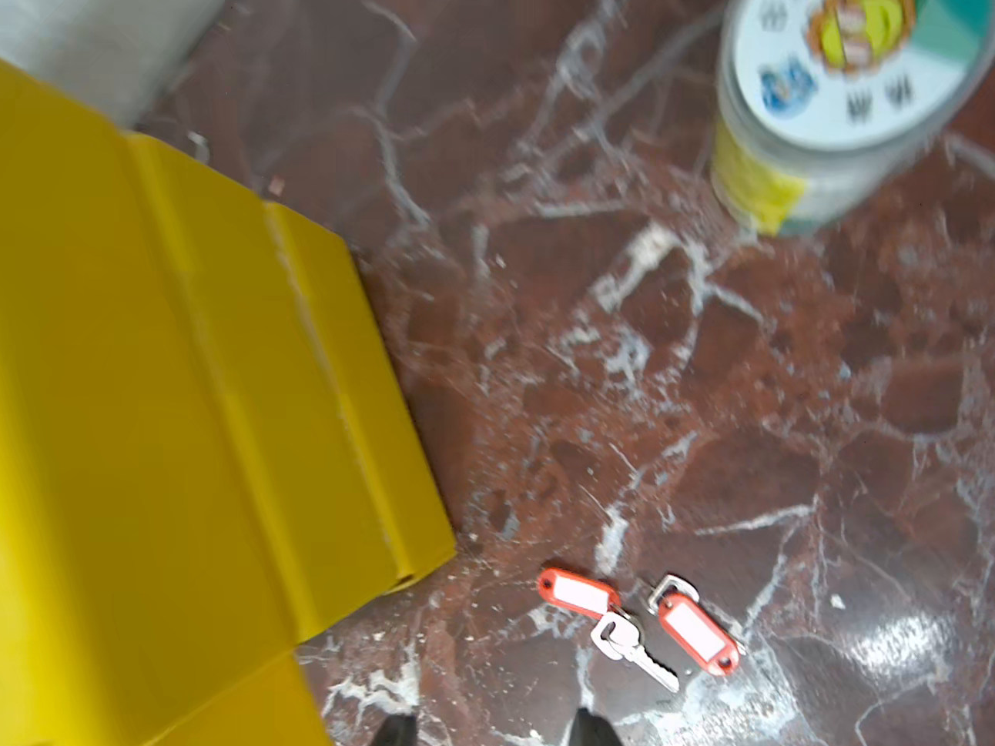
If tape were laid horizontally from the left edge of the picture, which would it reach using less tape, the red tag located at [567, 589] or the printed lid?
the red tag
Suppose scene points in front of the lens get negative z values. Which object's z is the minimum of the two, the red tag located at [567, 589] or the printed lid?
the red tag
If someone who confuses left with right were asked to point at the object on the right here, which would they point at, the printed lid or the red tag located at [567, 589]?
the red tag
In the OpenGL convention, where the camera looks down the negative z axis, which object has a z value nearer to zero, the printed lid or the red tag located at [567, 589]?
the printed lid
